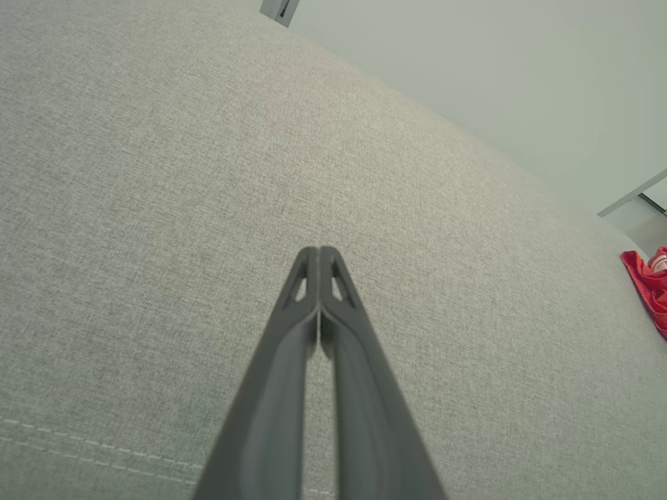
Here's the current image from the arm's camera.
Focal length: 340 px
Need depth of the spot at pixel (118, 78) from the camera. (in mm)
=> about 194 millimetres
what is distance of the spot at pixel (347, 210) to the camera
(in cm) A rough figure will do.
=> about 23 centimetres
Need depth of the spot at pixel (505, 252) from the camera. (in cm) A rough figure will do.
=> about 29 centimetres
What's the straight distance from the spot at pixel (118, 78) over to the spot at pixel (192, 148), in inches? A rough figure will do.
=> about 3 inches
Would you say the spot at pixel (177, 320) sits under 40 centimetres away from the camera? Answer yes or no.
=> yes
